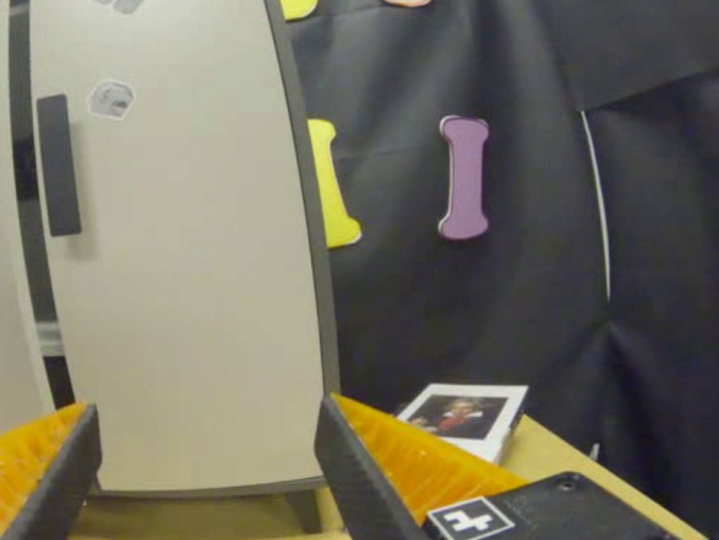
**Depth-wise, which is further back, the spot at (x=428, y=416) or the spot at (x=172, y=204)? Answer in a sentence.**
It would be the spot at (x=428, y=416).

**Can you tell how far the spot at (x=252, y=359) is from the camera in mm? Tell me briefly.**
Roughly 428mm.

**Give me the range from the camera to the spot at (x=441, y=343). (in mm) Answer in a sentence.**
The camera is 1056mm from the spot at (x=441, y=343).

**How far into the scene is the spot at (x=116, y=270), counting from the camera in mm? Answer in a sentence.**
I'd say 382mm.

**distance from camera to the spot at (x=433, y=241) in mm? Tell me briefly.**
Close to 993mm.

